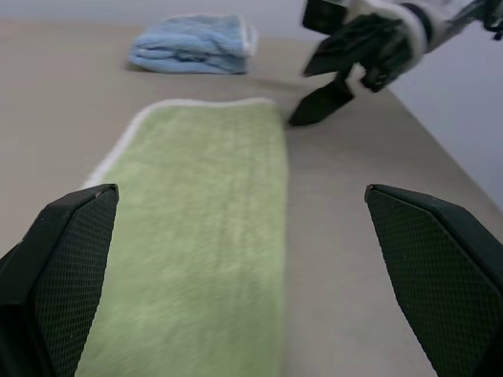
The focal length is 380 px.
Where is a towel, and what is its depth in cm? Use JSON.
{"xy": [193, 44], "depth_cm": 46.8}
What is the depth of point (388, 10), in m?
0.310
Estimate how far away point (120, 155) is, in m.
0.283
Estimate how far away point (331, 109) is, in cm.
35.9
